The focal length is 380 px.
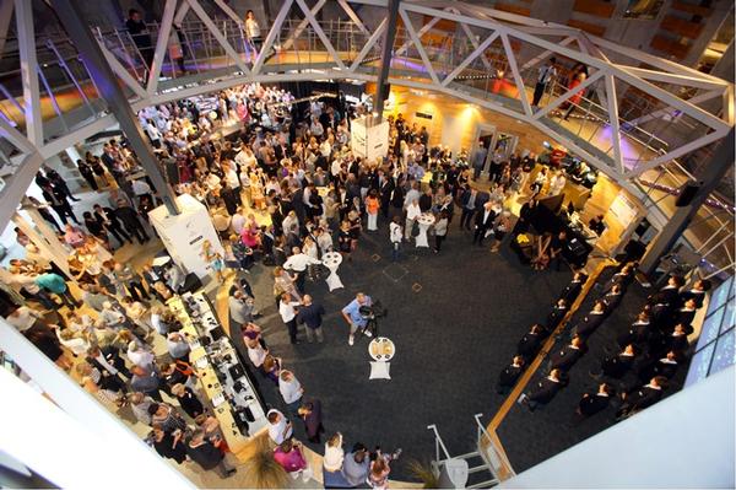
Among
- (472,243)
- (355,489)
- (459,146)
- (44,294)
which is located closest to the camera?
(355,489)

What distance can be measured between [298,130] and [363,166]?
4751mm

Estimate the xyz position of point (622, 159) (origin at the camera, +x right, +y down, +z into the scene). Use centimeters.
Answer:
(605, -204, 899)

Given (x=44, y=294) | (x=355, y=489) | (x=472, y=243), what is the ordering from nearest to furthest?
(x=355, y=489) → (x=44, y=294) → (x=472, y=243)

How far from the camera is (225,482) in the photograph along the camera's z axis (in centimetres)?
679

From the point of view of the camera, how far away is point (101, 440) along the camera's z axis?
1516 mm

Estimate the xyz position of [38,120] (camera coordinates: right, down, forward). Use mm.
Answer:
(-5416, -2037, 6223)

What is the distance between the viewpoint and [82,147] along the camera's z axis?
45.0 feet

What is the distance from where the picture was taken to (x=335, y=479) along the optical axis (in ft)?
20.9

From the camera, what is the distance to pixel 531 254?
10750mm

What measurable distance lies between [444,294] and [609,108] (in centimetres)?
569

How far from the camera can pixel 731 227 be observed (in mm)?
8359

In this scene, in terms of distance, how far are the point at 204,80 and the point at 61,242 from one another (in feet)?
18.3

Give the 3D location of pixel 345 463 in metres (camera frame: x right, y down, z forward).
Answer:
(-0.37, 3.53, 6.12)

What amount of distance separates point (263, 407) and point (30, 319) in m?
4.89

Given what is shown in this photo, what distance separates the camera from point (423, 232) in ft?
35.9

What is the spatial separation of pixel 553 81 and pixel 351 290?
794cm

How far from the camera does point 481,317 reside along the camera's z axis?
941 cm

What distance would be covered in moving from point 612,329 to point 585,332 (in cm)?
186

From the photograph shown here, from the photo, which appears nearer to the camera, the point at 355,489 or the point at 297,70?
the point at 355,489

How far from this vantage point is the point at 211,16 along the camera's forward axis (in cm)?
1506

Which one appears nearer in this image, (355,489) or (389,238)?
(355,489)

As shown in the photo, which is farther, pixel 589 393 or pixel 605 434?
pixel 589 393
